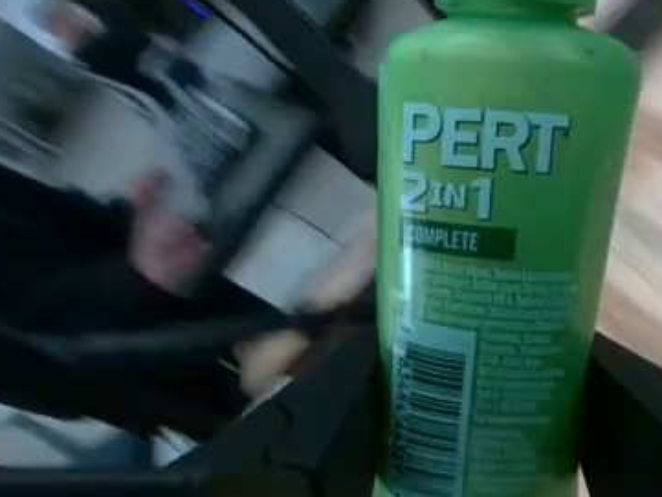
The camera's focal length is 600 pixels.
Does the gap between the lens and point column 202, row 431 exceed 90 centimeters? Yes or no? No.
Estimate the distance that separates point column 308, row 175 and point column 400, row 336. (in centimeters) 87.9 centimeters.
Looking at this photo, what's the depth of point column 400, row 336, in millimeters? 88 millimeters.
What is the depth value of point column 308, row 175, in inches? 37.7 inches.
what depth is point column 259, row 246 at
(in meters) 0.970 meters.
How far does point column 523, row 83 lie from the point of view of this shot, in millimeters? 73 millimeters.
